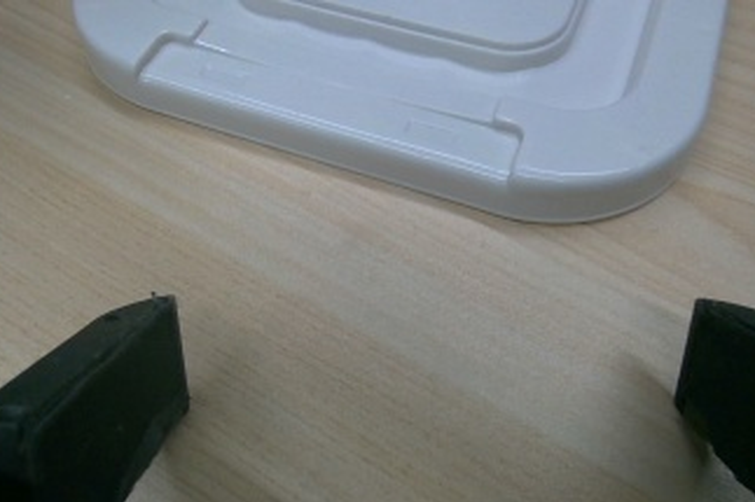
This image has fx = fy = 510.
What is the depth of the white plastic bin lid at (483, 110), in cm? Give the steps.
Physical size ≈ 13.1 cm
Endpoints: (157, 110), (704, 110)
Size in pixels = 704 − 157 = 547 px
Distance = focal length × physical size ÷ size in pixels = 510 × 13.1 ÷ 547 = 12.2 cm
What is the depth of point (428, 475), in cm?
9.0
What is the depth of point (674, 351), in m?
0.101
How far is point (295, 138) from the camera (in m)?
0.120
